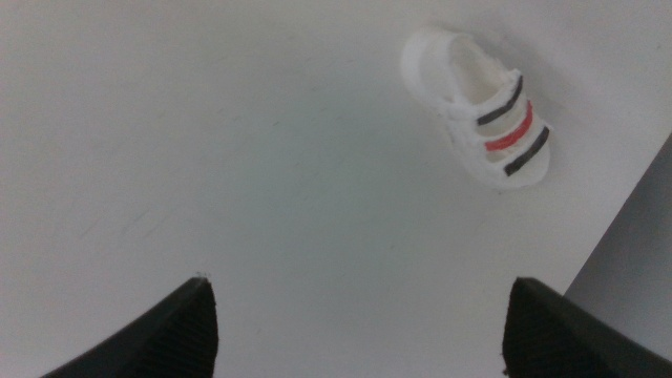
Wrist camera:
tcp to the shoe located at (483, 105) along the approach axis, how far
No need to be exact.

18 cm

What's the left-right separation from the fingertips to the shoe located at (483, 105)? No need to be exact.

right by 8 cm

